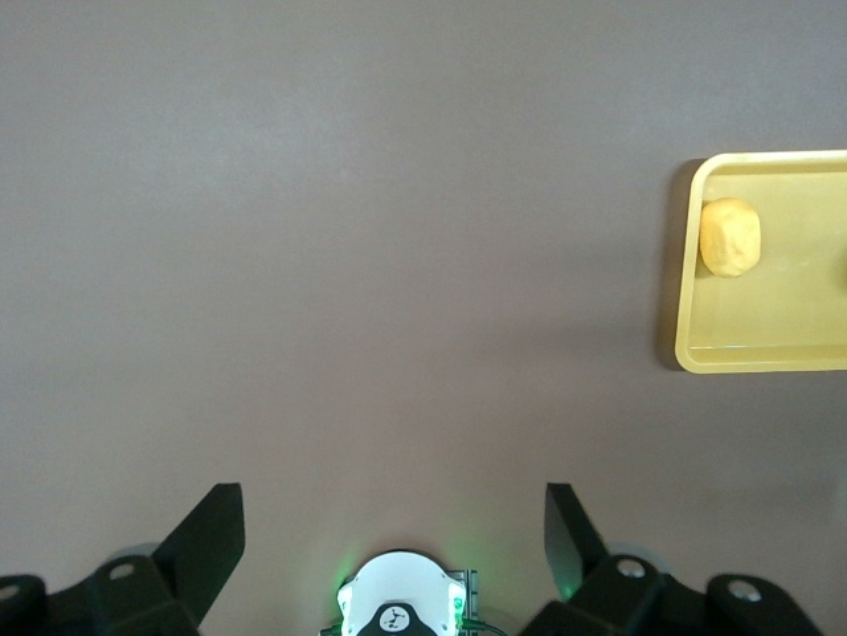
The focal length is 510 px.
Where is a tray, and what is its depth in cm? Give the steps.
Position in the image: (777, 317)
Edges: (760, 153), (760, 370)
Size in pixels = 370 - 153 = 217 px
True size: about 25.7 cm
Distance from the camera = focal length * true size / size in pixels = 510 * 25.7 / 217 = 60.4 cm
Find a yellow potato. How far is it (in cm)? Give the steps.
Position in the image: (731, 231)
Edges: (730, 198), (730, 276)
Size in pixels = 276 - 198 = 78 px
True size: about 8.7 cm
Distance from the camera = focal length * true size / size in pixels = 510 * 8.7 / 78 = 56.9 cm
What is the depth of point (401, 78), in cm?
56.6
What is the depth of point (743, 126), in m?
0.572
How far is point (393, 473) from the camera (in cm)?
68.1
